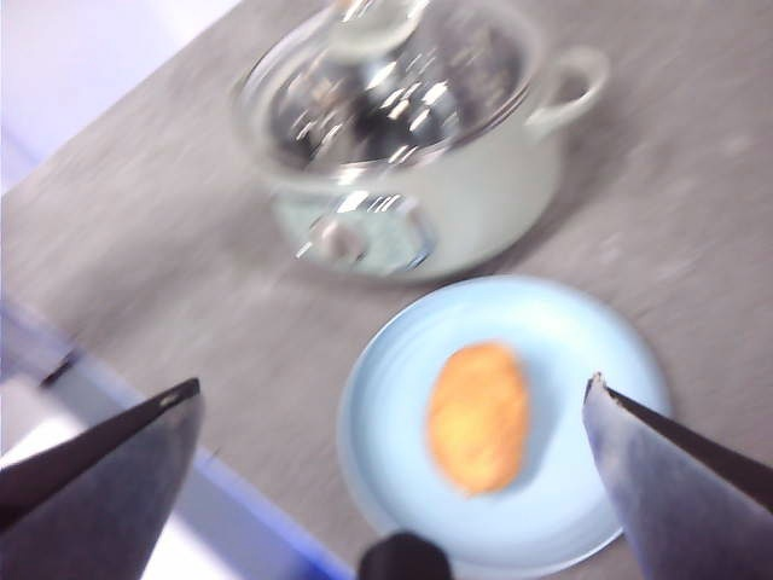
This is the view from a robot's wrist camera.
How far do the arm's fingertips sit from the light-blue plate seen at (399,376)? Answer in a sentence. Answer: The distance from the fingertips to the light-blue plate seen at (399,376) is 26.7 cm.
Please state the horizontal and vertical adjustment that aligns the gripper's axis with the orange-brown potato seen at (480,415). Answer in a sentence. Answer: The in-plane displacement between the gripper axis and the orange-brown potato seen at (480,415) amounts to 4.8 cm right and 10.6 cm down.
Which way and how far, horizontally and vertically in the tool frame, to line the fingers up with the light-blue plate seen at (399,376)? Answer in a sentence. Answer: The alignment correction needed for the light-blue plate seen at (399,376) in gripper coordinates is 0.3 cm right and 13.2 cm down.
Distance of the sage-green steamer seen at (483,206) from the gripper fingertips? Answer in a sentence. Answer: From the end effector fingertips to the sage-green steamer seen at (483,206) it is 26.3 cm.
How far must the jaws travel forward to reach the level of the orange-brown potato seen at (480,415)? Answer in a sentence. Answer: Only counting the approach direction, the orange-brown potato seen at (480,415) is forward of the fingertip plane by 14.7 cm.
